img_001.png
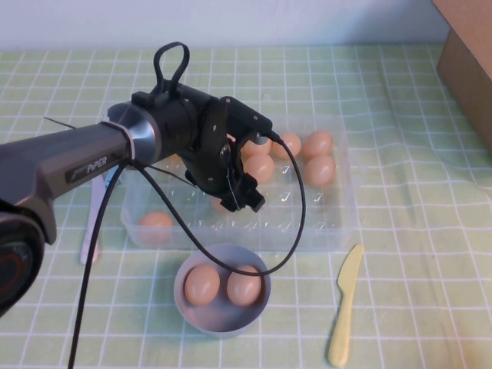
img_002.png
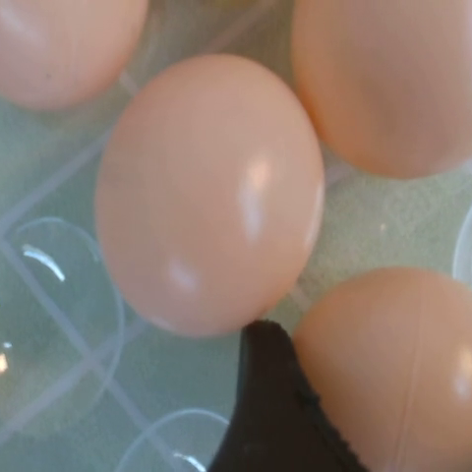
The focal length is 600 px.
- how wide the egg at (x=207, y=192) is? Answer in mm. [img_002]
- About 43 mm
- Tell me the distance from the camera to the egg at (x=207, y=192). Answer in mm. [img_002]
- About 105 mm
